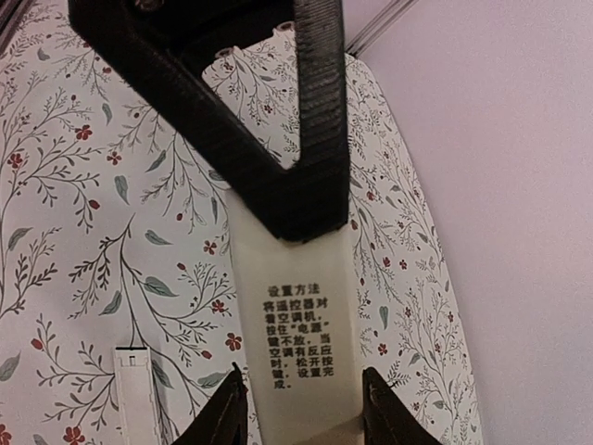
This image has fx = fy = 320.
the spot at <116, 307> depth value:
22.5 cm
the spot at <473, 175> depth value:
51.0 cm
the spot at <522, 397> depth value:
39.8 cm
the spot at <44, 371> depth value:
16.9 cm
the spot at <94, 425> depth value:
17.4 cm
